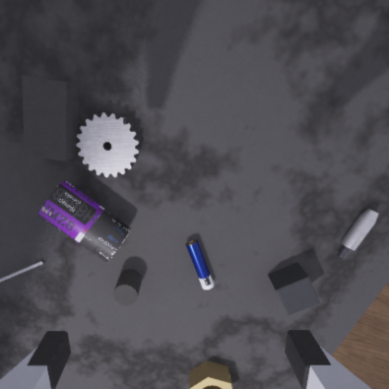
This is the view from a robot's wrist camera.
viewer distance to the hex key near (0, 280) ... 25.3 centimetres
distance from the plug near (357, 231) to the hex key near (0, 280) ... 29.9 centimetres
camera depth of the cap near (127, 287) ... 23.5 centimetres
viewer distance to the battery near (200, 264) ... 24.8 centimetres
